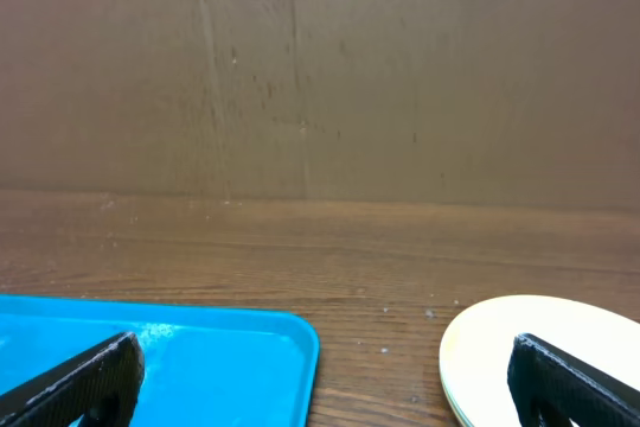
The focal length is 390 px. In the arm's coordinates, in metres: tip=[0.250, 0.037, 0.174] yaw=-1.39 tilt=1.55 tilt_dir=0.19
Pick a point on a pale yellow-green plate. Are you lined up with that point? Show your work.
Pale yellow-green plate: pixel (609, 342)
Spot straight below the gripper: below the image
Error right in the image ~ 0.226 m
Error up in the image ~ 0.167 m
Image right, in the arm's axes = (cos(yaw), sin(yaw)) = (cos(-1.39), sin(-1.39)) = (0.180, -0.984)
Image up, in the arm's axes = (-sin(yaw), cos(yaw)) = (0.984, 0.180)
Move = error right * image right + error up * image up = 0.226 * (0.180, -0.984) + 0.167 * (0.984, 0.180) = (0.205, -0.192) m
Goal = tip + move = (0.250, 0.037) + (0.205, -0.192) = (0.455, -0.155) m
Distance to move = sqrt(0.205**2 + (-0.192)**2) = 0.281 m
Lined up (within 0.02 m)? 0.281 >= 0.02, so no
